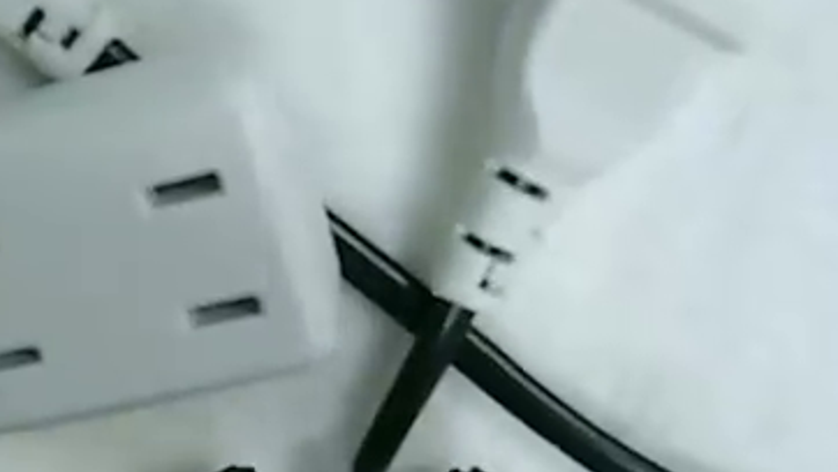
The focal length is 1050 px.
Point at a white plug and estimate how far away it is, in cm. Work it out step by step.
Position in the image: (616, 28)
Edges: (509, 24), (695, 86)
Span in pixels = √((695 − 509)² + (86 − 24)²) = 196 px
True span ≈ 2.0 cm
Depth = focal length × true span / span in pixels = 1050 × 2.0 / 196 = 10.7 cm
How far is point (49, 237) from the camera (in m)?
0.101
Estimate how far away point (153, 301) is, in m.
0.102
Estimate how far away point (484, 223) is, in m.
0.116
